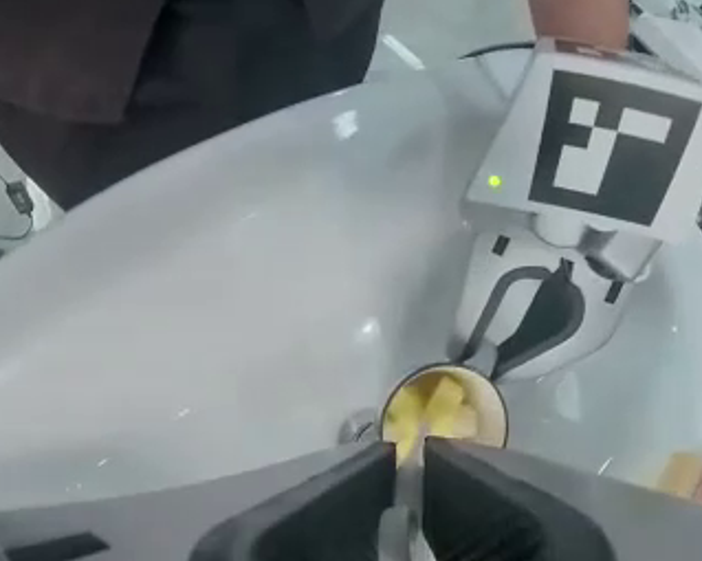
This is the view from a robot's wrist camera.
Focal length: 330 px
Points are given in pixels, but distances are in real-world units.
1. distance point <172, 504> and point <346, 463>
~5.0 cm
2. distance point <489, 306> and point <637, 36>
~81.7 cm
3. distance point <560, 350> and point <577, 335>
~1.6 cm
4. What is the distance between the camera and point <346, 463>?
8.6 cm.
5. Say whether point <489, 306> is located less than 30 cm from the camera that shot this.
Yes
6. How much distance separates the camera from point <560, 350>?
That's 18.0 cm.
